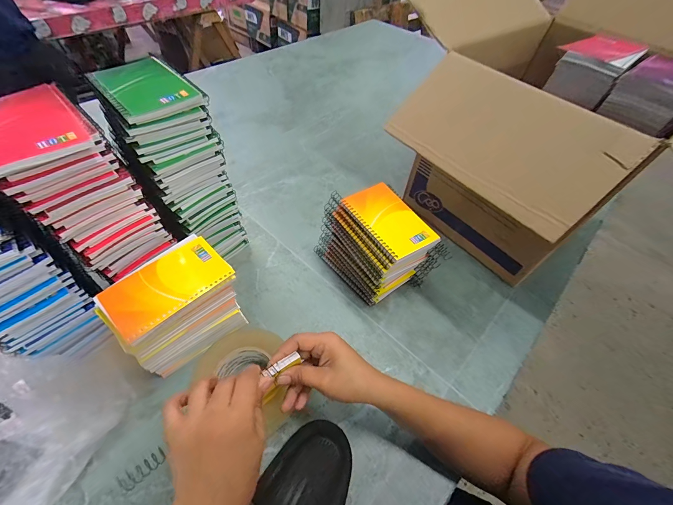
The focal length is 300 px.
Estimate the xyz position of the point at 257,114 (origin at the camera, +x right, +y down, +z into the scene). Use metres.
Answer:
(-0.232, -0.405, 0.872)

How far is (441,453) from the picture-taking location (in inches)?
13.51

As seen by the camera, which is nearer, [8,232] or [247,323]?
[8,232]

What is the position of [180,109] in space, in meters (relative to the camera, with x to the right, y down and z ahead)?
(-0.174, -0.159, 0.331)

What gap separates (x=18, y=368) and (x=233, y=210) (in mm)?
322

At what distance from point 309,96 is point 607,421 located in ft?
5.957

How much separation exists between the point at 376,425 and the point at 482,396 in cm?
16.0

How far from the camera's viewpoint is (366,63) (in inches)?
42.19

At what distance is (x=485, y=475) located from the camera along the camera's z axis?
1.078 feet

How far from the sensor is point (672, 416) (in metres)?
1.301

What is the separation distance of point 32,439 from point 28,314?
14.1cm

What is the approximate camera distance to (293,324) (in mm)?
472

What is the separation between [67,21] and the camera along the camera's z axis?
1380 millimetres

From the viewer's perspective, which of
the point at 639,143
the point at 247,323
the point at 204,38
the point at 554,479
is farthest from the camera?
the point at 204,38

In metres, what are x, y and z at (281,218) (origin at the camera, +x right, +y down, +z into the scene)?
(-0.115, -0.069, 0.613)

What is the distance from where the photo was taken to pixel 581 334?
5.108 feet

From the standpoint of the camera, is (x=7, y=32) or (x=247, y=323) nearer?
(x=247, y=323)

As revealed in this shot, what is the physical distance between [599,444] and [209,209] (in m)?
1.810

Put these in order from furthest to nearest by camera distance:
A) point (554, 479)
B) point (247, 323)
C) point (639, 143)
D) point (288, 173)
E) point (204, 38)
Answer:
1. point (204, 38)
2. point (288, 173)
3. point (247, 323)
4. point (639, 143)
5. point (554, 479)

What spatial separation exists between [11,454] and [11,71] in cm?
139.3

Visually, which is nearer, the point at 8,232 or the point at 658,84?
the point at 8,232

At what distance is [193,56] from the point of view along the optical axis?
82.65 inches

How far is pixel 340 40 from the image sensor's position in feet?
4.356
